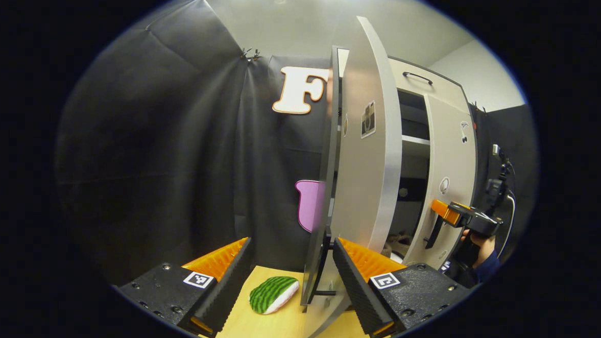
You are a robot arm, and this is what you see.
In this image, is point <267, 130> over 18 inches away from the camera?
yep

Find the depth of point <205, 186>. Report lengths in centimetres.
That's 51.3 centimetres.

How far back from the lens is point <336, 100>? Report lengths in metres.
That's 0.349 metres.

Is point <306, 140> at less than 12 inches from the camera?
nope

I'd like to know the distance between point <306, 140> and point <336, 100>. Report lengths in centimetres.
Estimated: 37.5 centimetres.

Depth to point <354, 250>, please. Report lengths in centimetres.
About 11.7 centimetres from the camera.

